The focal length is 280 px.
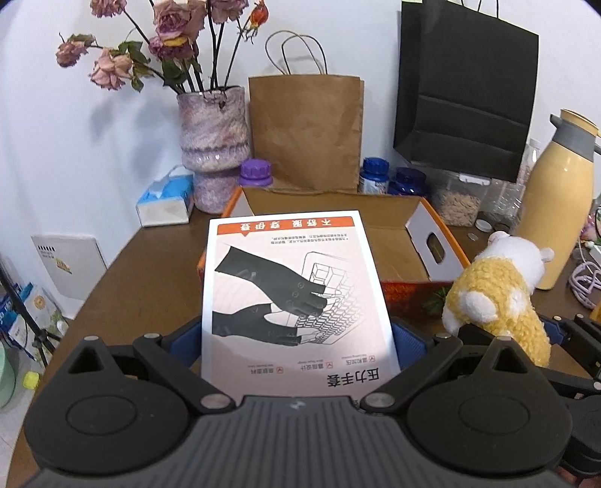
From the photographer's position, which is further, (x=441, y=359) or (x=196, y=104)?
(x=196, y=104)

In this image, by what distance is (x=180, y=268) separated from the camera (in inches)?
15.71

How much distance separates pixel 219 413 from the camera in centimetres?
5.5

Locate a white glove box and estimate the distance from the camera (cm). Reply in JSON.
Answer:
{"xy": [297, 297], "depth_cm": 13.7}

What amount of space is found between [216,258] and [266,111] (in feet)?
1.35

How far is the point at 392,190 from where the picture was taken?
1.786 feet

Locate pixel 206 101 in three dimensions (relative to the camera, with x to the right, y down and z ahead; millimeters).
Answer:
(-151, -244, 394)

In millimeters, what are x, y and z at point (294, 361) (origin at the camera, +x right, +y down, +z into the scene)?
(-2, 50, 119)

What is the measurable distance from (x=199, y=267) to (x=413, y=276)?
0.30 meters

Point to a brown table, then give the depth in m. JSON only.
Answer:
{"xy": [150, 270], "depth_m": 0.394}

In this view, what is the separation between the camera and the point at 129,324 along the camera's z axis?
1.007ft

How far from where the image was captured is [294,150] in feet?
1.62

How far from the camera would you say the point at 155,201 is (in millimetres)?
468

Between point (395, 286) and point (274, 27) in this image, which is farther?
point (274, 27)

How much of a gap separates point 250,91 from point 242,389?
1.628 feet

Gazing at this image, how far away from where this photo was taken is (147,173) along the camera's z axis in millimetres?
607

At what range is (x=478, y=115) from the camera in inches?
15.08

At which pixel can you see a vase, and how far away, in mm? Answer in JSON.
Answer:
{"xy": [214, 146], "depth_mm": 440}

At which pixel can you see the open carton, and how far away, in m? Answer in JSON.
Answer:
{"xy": [394, 233], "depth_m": 0.492}

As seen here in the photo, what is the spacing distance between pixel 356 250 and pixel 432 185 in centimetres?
46.9

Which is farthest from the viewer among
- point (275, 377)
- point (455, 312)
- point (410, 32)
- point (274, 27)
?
point (274, 27)
